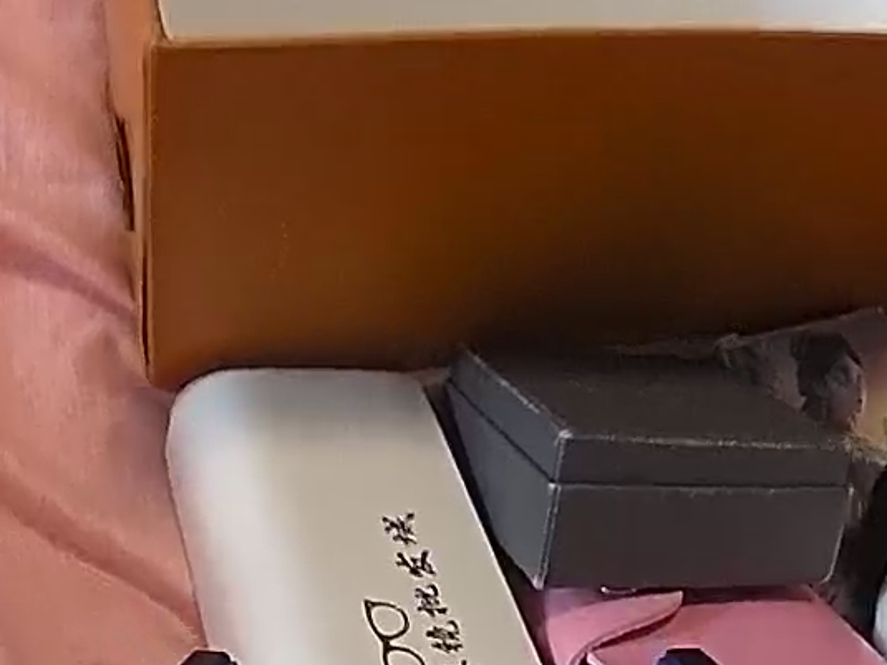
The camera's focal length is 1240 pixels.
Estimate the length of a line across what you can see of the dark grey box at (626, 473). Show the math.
Physical size ~ 8.7 cm
Edge pixels: (468, 470), (849, 478)
Size in the image = sqrt((849 - 468)**2 + (478 - 470)**2) = 381 px
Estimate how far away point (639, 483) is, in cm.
25.4
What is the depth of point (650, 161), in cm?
26.1
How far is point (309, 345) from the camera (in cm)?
29.1
